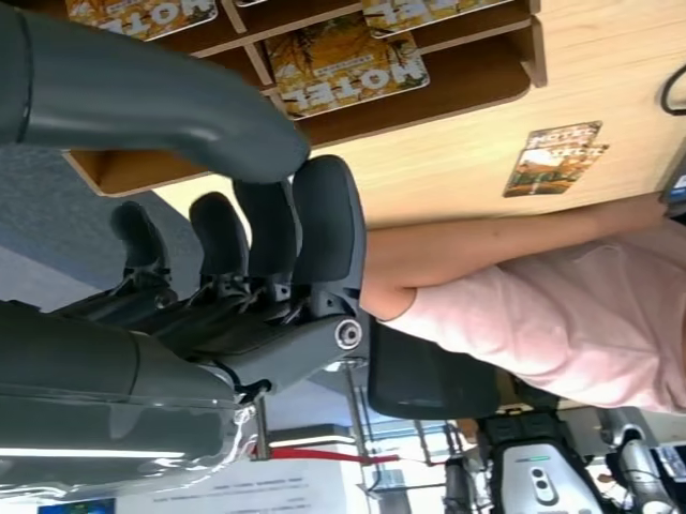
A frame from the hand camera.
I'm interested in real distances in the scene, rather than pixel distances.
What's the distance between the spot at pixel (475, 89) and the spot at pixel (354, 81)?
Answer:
0.059 m
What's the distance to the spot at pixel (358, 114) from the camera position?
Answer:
0.215 m
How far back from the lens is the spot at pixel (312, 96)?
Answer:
0.196 m
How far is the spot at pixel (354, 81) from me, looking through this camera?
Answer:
0.195 m
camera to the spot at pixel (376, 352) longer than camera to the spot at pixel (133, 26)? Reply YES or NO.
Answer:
YES
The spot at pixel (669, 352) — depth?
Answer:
0.581 m
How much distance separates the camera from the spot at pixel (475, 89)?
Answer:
0.216 m
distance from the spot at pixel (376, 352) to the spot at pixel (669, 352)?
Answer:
0.371 m
